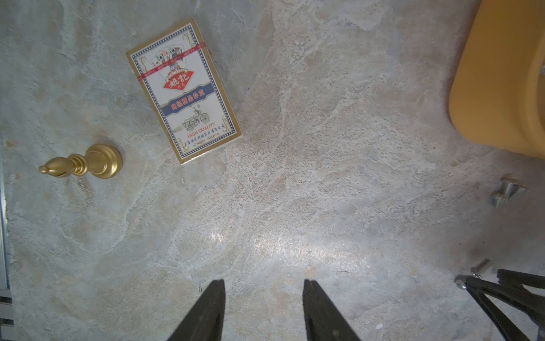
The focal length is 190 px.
Along where the gripper points, the separation between its tips and the screw at (481,268) is 78 mm.
Measured sideways from the fingers, the position of the screw at (481,268) is 230 mm right.
